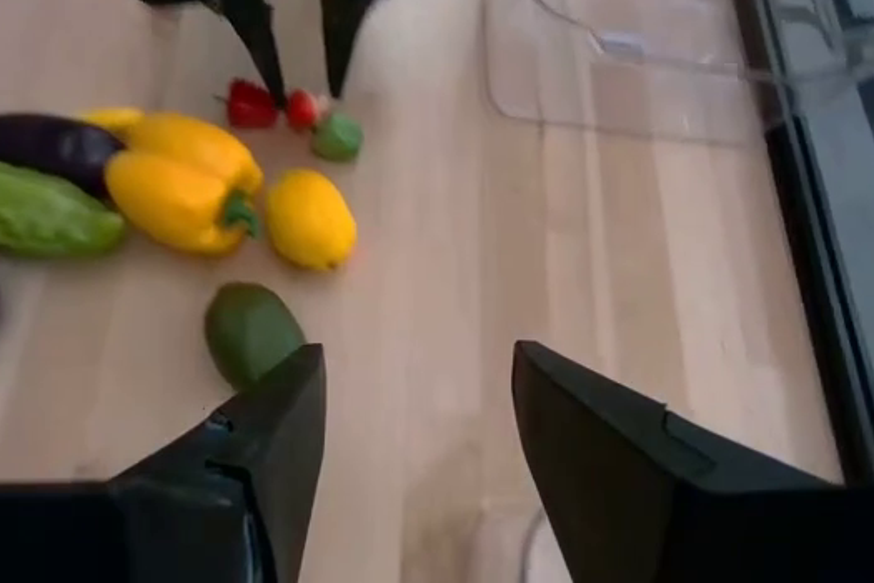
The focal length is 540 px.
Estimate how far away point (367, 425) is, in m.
0.329
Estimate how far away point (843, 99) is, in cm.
44.4
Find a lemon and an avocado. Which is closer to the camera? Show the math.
Lemon: pixel (310, 222), depth ≈ 32.4 cm
Avocado: pixel (255, 335), depth ≈ 29.3 cm
Depths: 29.3 < 32.4
Closer to the camera: avocado
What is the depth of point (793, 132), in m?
0.425
